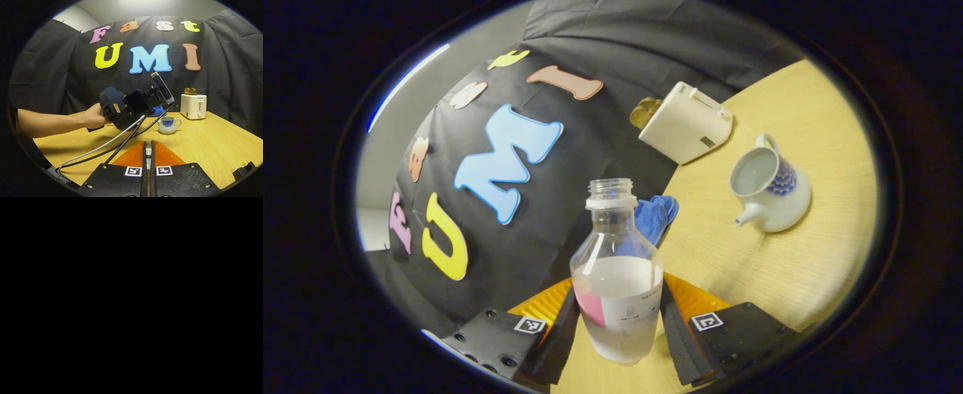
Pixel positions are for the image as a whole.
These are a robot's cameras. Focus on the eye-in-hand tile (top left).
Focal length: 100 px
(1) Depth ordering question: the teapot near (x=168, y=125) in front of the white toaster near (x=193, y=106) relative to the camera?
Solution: Yes
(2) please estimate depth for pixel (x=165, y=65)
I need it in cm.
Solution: 68.8
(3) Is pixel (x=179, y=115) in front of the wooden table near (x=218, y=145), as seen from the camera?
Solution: No
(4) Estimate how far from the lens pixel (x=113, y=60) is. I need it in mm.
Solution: 800
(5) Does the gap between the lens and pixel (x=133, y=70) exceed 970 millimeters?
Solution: No
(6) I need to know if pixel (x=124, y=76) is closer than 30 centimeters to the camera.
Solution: No
